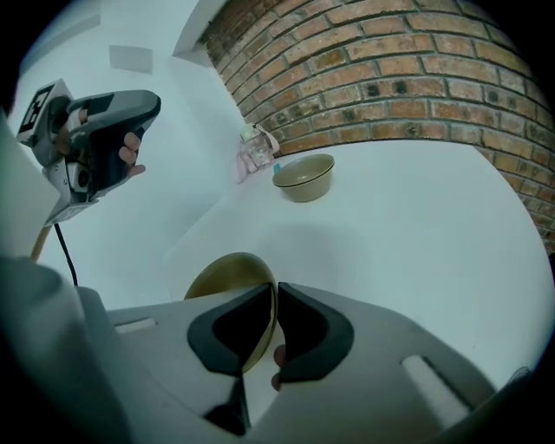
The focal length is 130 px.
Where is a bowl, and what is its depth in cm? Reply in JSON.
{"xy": [301, 172], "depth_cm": 27.5}
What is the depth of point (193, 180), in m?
0.432
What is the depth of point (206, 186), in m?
0.469
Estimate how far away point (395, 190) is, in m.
0.168
